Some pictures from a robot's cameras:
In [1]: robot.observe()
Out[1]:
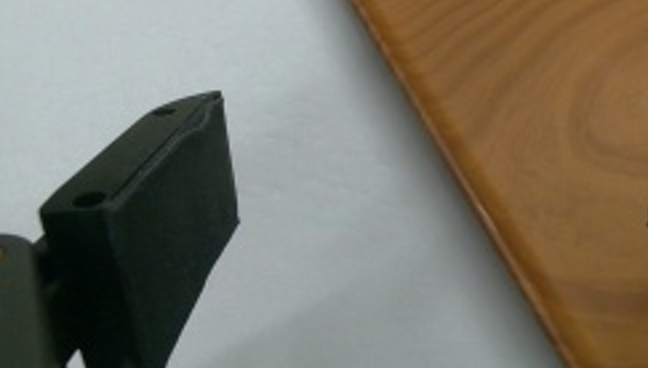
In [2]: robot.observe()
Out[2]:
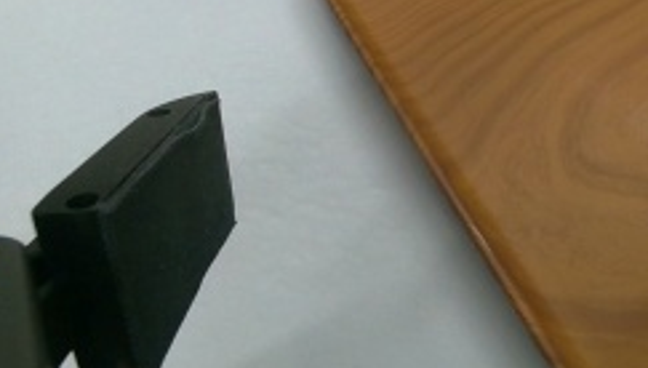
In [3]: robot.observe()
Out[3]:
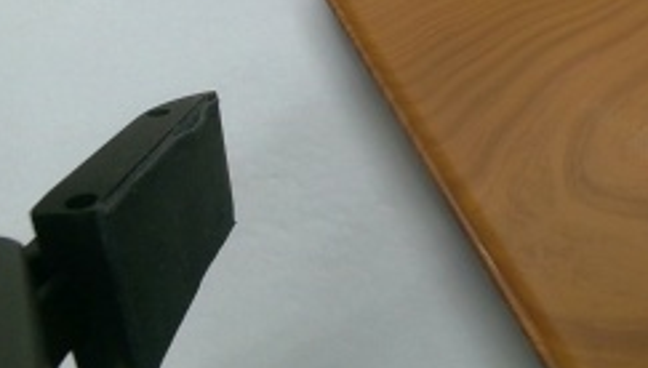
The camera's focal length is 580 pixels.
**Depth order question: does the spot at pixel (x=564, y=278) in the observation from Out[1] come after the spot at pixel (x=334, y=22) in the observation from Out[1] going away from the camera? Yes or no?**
no

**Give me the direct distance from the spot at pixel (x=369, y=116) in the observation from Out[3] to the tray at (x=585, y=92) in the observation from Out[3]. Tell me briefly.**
approx 6.7 cm

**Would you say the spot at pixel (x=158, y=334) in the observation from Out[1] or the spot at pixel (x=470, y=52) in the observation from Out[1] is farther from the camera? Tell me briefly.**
The spot at pixel (x=470, y=52) in the observation from Out[1], it's more distant.

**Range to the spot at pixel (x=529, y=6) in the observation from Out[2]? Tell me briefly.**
Maybe 17.6 cm.

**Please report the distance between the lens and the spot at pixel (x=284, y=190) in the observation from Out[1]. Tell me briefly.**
About 16.3 cm.

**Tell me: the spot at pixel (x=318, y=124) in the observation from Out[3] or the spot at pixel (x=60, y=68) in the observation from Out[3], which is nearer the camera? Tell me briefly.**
The spot at pixel (x=318, y=124) in the observation from Out[3], it seems.

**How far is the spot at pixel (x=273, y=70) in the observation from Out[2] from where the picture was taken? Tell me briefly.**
Maybe 18.8 cm.

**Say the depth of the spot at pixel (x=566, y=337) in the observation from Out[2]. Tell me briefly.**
Estimated at 13.3 cm.

